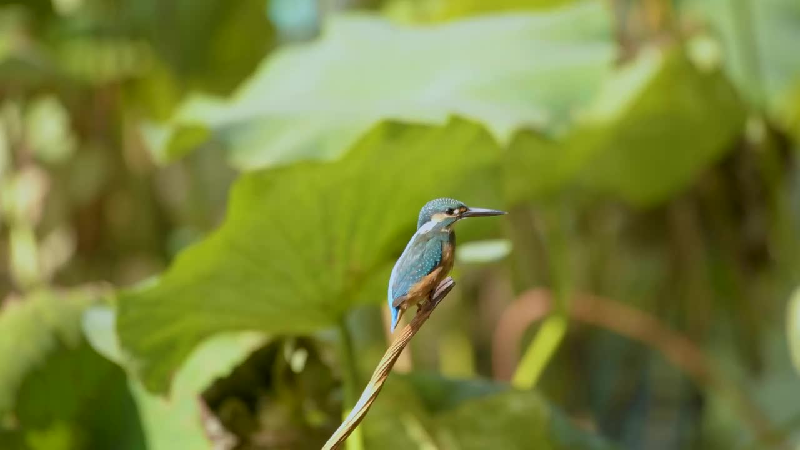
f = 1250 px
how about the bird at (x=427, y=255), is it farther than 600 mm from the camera yes
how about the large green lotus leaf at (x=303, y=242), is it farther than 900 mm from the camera yes
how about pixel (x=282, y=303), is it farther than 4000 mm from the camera no
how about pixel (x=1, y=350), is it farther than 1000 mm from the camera yes
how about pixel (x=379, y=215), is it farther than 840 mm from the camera yes
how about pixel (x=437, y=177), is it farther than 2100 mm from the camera no
